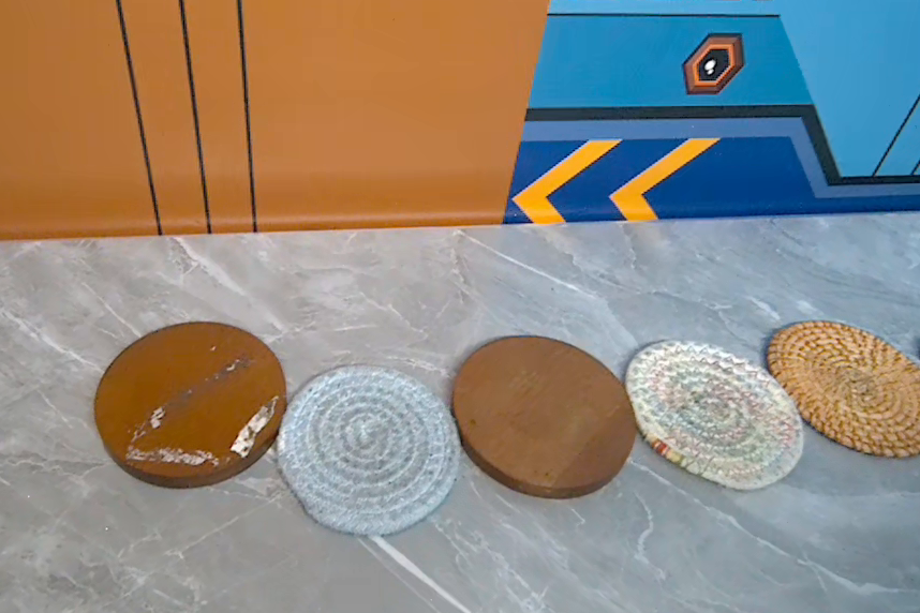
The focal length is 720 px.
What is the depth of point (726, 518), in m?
0.402
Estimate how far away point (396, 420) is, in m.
0.423
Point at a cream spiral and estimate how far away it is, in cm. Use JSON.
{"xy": [712, 413], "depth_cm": 44.3}
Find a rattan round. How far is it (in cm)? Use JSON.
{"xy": [857, 386], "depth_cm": 46.8}
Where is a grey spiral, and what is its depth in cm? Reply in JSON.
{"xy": [369, 450], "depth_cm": 40.8}
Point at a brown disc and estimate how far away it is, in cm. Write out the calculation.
Pixel: (543, 413)
Edge pixels: (460, 365), (622, 466)
Size in the image = √((622 − 460)² + (466 − 365)²) = 191 px
Actual size ≈ 10.9 cm
Depth = focal length × actual size ÷ size in the image = 720 × 10.9 ÷ 191 = 41.1 cm
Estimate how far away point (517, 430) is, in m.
0.418
